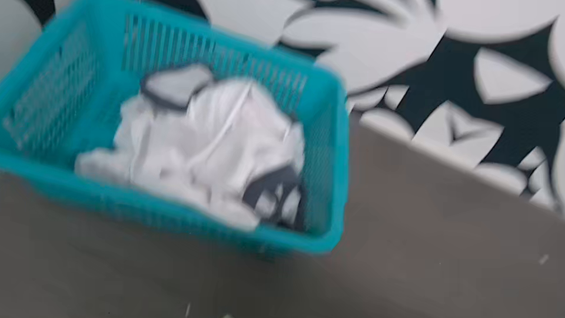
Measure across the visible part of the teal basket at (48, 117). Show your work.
Physical size ≈ 35.5 cm
Edge pixels: (8, 74), (347, 171)
Apparent size = sqrt((347 - 8)^2 + (171 - 74)^2) = 353 px
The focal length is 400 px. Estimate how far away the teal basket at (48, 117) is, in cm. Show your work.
Distance from the camera = focal length * physical size / apparent size = 400 * 35.5 / 353 = 40.2 cm
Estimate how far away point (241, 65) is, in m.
0.543
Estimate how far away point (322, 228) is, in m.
0.405
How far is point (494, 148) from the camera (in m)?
0.680
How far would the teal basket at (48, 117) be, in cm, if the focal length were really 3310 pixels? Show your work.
Distance from the camera = focal length * physical size / apparent size = 3310 * 35.5 / 353 = 332.9 cm
